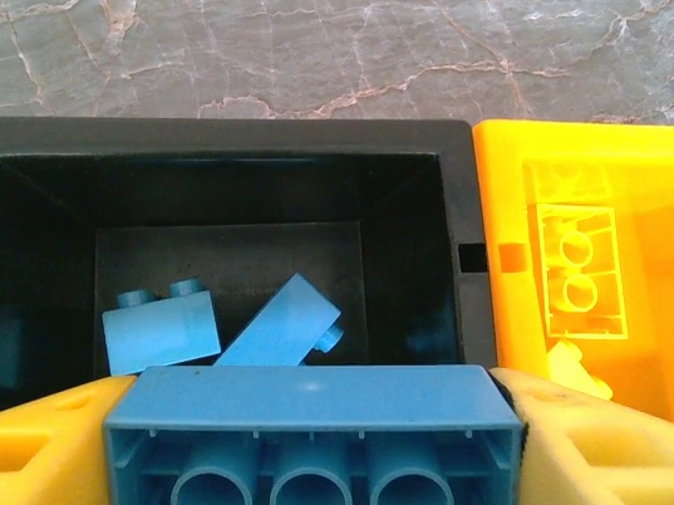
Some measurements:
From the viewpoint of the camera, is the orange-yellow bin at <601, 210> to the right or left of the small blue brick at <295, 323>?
right
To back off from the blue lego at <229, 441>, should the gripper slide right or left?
right
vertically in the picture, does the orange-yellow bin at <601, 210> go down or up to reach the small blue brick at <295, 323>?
down
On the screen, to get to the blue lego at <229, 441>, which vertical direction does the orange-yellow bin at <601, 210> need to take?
down
